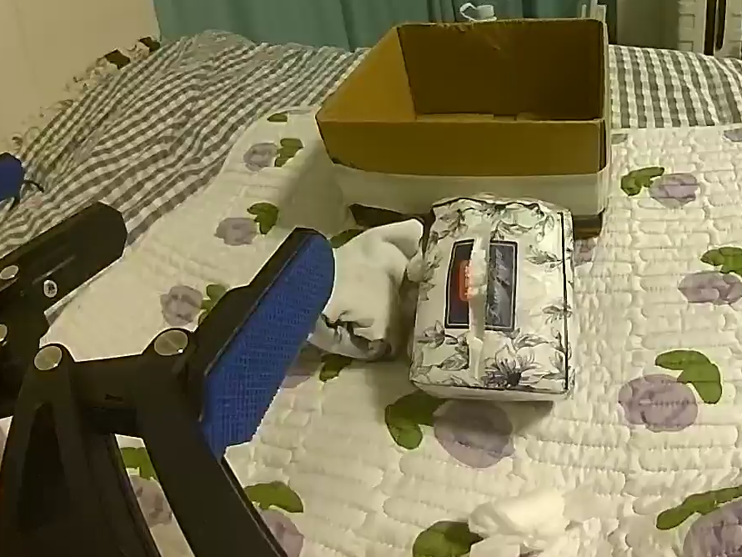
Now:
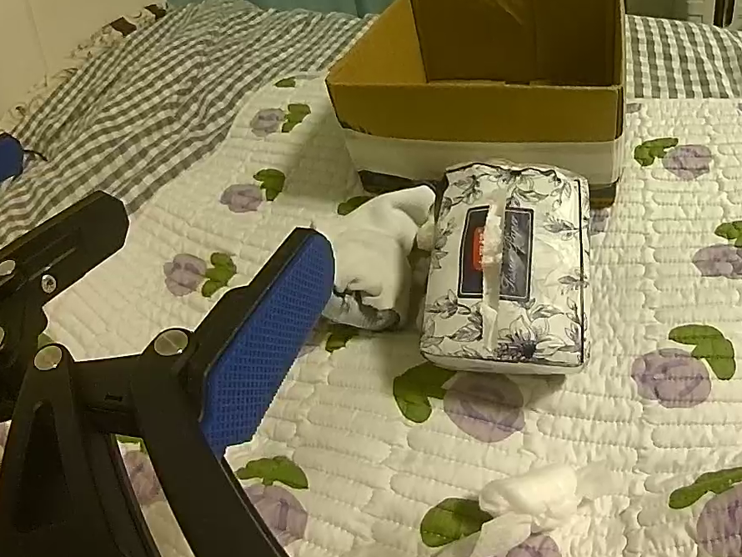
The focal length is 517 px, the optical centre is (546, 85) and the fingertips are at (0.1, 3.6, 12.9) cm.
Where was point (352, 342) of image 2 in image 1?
[345, 371]
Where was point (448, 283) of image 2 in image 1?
[435, 315]
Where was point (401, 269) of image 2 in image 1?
[391, 301]
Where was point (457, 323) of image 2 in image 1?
[444, 353]
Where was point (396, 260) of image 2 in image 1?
[386, 292]
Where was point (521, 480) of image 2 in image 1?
[509, 503]
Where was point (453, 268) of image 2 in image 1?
[440, 300]
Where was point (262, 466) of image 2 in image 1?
[259, 491]
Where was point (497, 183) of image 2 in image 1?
[481, 217]
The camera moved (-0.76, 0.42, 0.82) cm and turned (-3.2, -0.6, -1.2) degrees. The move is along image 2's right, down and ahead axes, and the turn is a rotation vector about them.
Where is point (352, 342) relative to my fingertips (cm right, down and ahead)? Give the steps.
Match in image 1: (345, 371)
Lens distortion: too large to triangulate
Depth by eye ≈ 28.0 cm
Right of the camera ≈ -12.3 cm
Down from the camera ≈ 16.2 cm
Offset = (right, down, depth) - fingertips = (-12.3, 16.2, 28.0) - (0.1, 3.6, 12.9) = (-12.4, 12.6, 15.1) cm
Between the fingers? no
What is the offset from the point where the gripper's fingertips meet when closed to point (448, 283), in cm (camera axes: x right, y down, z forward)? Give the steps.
Match in image 1: (435, 315)
Lens distortion: too large to triangulate
Depth by eye ≈ 24.5 cm
Right of the camera ≈ -5.0 cm
Down from the camera ≈ 10.0 cm
Offset = (right, down, depth) - fingertips = (-5.0, 10.0, 24.5) - (0.1, 3.6, 12.9) = (-5.1, 6.4, 11.6) cm
Between the fingers? no
